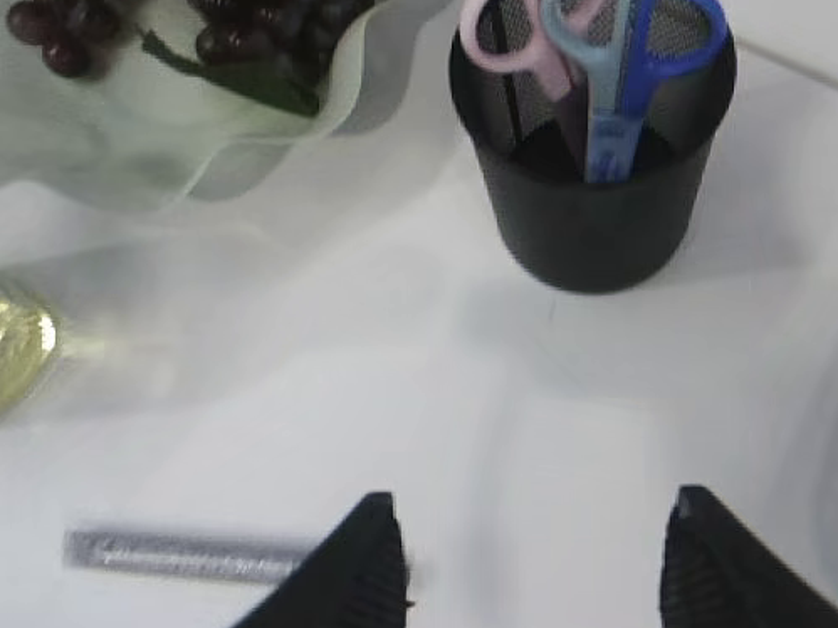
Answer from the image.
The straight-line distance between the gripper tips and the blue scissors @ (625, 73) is 16.0 cm.
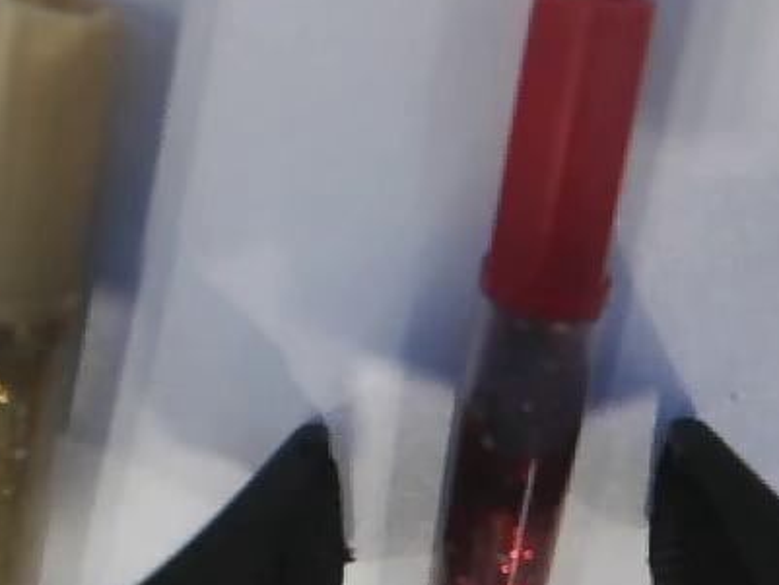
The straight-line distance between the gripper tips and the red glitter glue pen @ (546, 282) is 3.4 cm.
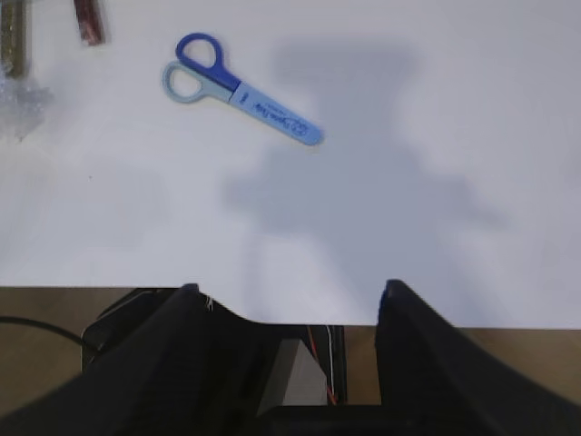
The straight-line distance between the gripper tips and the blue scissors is 23.0 cm.
